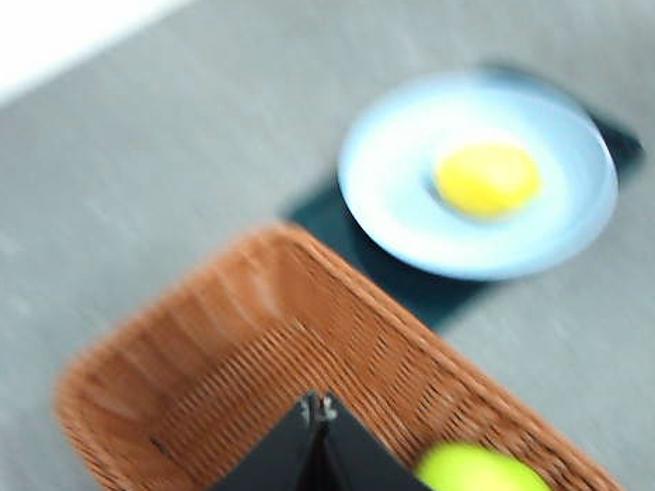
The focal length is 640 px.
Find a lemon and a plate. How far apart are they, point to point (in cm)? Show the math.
Lemon: at (488, 180), depth: about 46.0 cm
Plate: at (560, 216), depth: about 48.2 cm
Offset across the image: about 6.4 cm
Depth offset = 48.2 - 46.0 = 2.2 cm
Distance = sqrt(offset across the image^2 + depth offset^2) = sqrt(6.4^2 + 2.2^2) = 6.8 cm
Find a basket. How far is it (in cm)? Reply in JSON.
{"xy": [281, 328], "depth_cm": 45.9}
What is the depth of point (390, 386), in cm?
40.4
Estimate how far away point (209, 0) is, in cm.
72.2
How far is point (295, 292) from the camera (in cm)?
44.7
